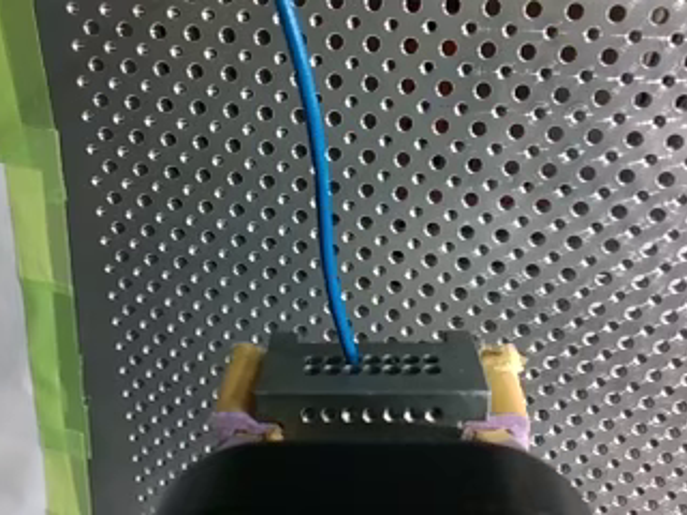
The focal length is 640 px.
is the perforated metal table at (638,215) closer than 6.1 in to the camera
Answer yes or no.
No.
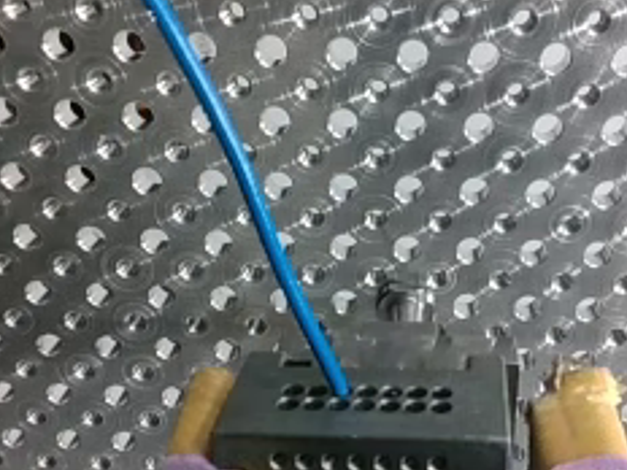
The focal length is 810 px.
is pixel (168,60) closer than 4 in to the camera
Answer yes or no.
No.
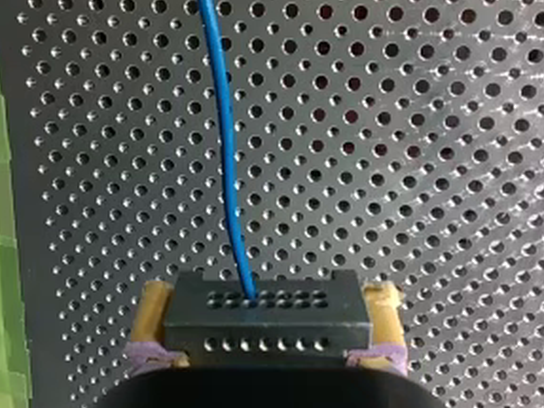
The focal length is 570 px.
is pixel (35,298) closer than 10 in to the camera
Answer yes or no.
No.
